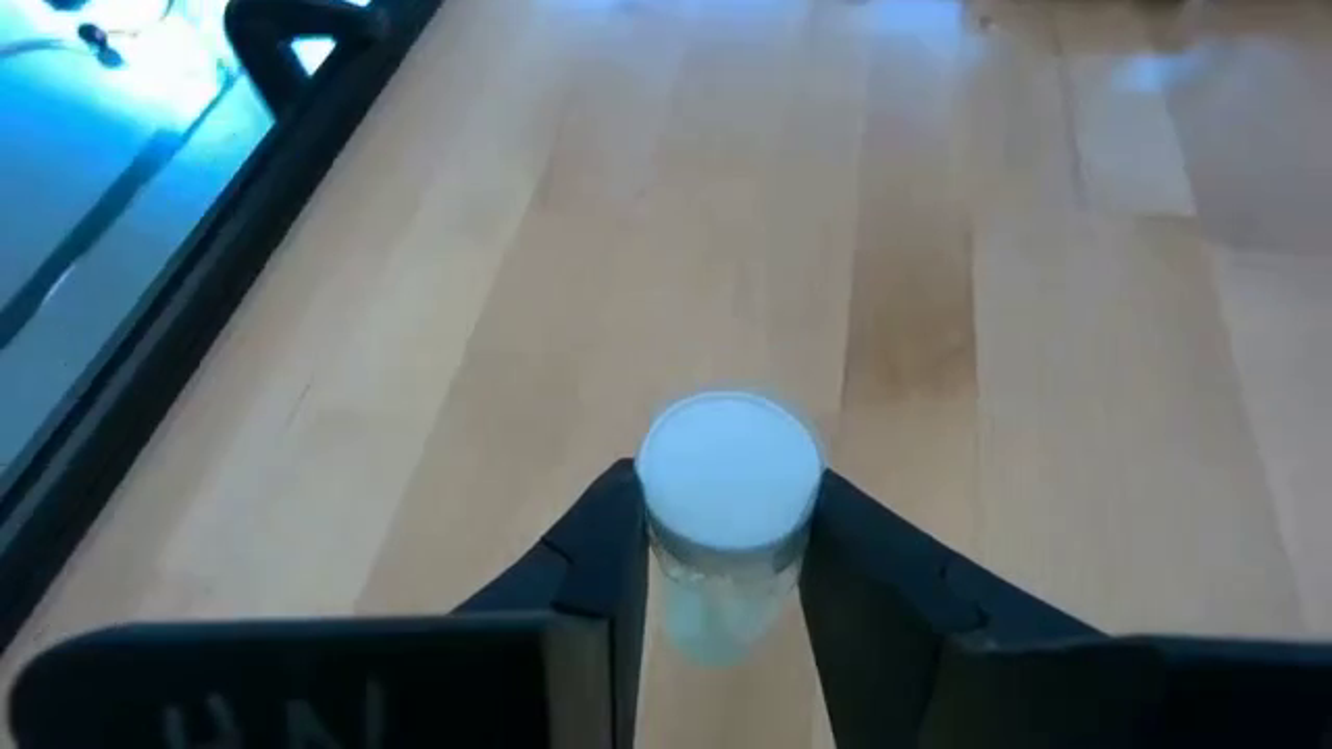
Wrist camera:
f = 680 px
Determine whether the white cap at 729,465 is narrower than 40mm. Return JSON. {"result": true}
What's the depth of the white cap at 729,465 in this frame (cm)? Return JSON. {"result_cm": 9.4}
